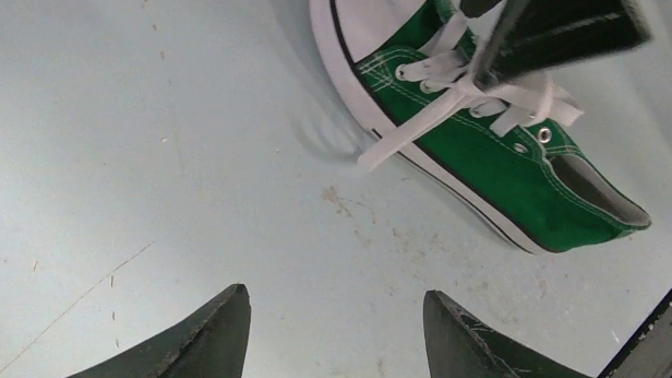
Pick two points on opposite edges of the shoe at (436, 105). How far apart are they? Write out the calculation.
Actual span ≈ 24.3 cm
Edges: (311, 5), (605, 241)
Span in pixels = √((605 − 311)² + (241 − 5)²) = 377 px
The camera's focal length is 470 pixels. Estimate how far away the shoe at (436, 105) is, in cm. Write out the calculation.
Distance = focal length × actual span / span in pixels = 470 × 24.3 / 377 = 30.3 cm
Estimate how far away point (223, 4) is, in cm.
27.4
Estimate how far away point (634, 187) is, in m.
0.406
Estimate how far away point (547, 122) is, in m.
0.278
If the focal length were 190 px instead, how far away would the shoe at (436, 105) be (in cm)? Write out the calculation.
Distance = focal length × actual span / span in pixels = 190 × 24.3 / 377 = 12.2 cm
